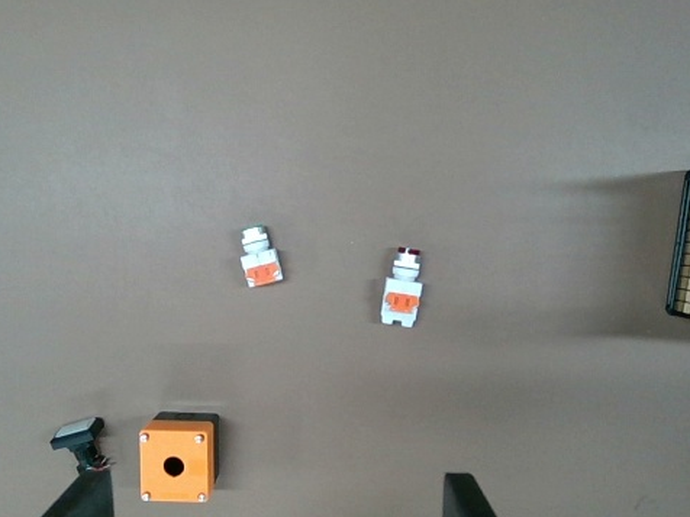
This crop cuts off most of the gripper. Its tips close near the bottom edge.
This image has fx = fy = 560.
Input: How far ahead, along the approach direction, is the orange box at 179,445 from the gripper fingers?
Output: 16.0 inches.
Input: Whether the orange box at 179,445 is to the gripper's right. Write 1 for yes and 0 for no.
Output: 0
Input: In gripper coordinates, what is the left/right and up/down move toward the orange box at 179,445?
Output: 5.1 inches left, 5.2 inches down.
